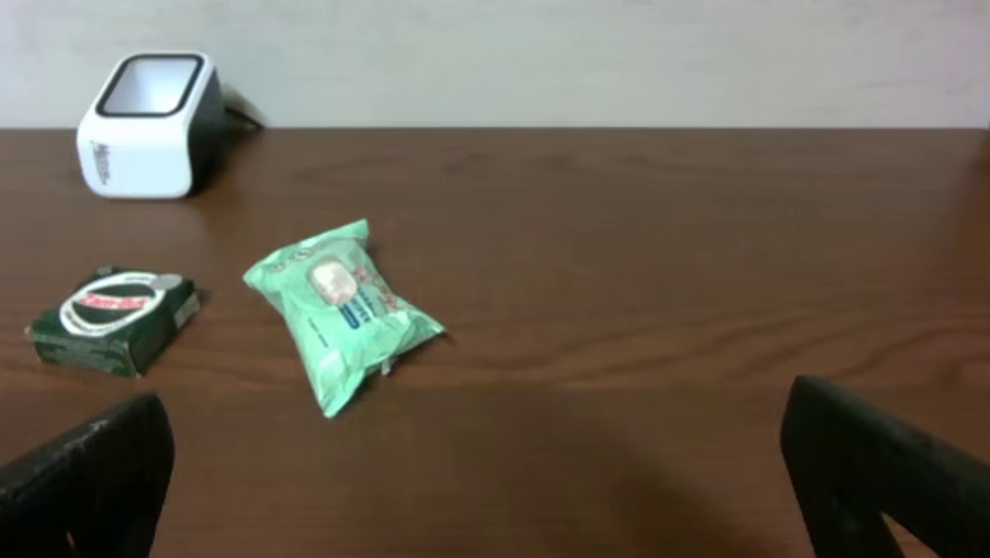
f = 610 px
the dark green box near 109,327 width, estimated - 6.9 centimeters
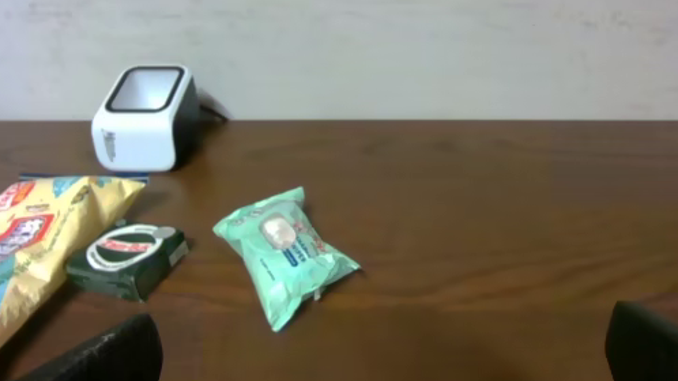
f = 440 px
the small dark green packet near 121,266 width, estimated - 6.2 centimeters
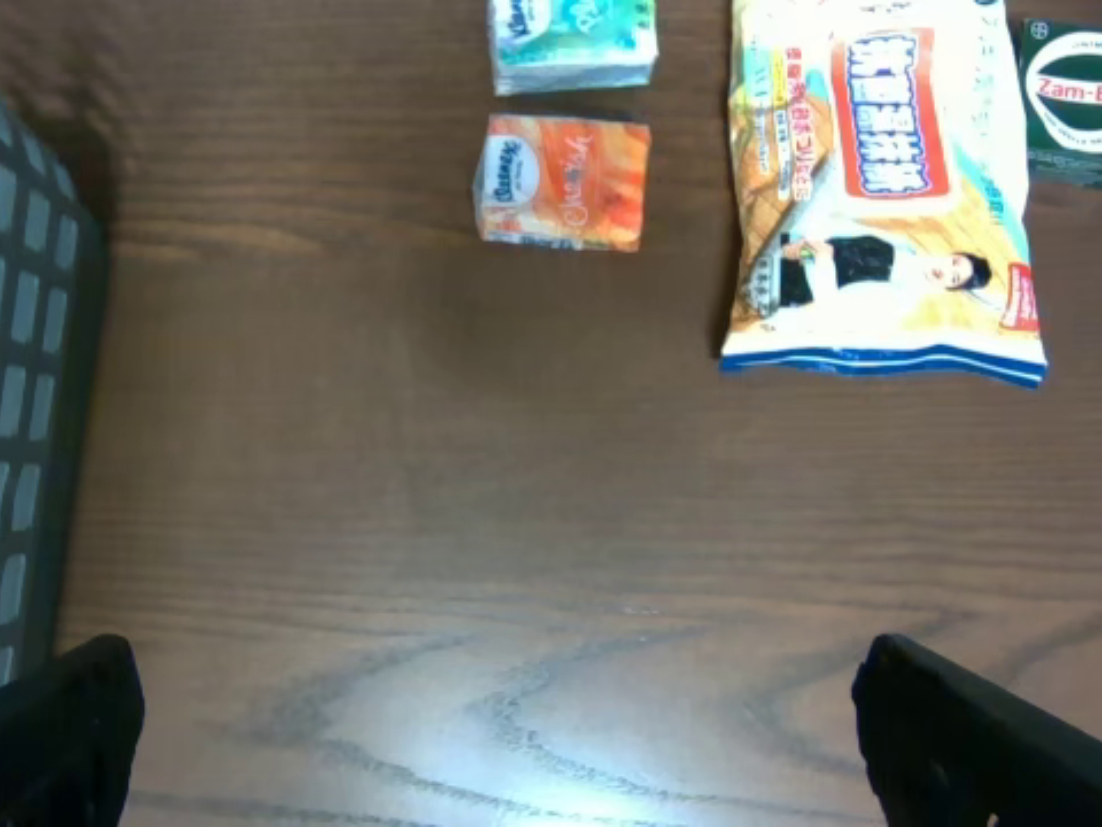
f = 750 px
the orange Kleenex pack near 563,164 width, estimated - 7.3 centimeters
